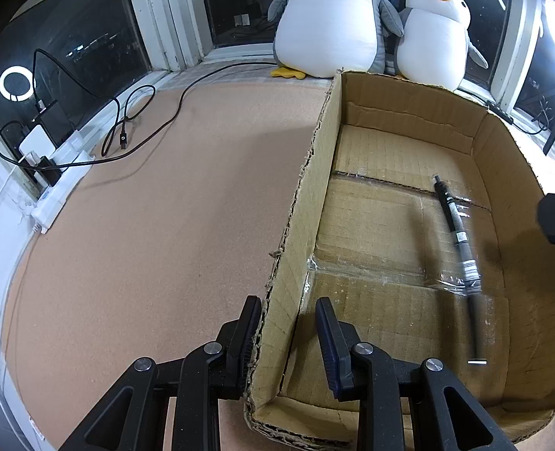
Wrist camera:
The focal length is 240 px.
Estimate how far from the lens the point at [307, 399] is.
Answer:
10.0 centimeters
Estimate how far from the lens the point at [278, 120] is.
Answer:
24.5 centimeters
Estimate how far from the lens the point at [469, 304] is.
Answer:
11.1 centimeters
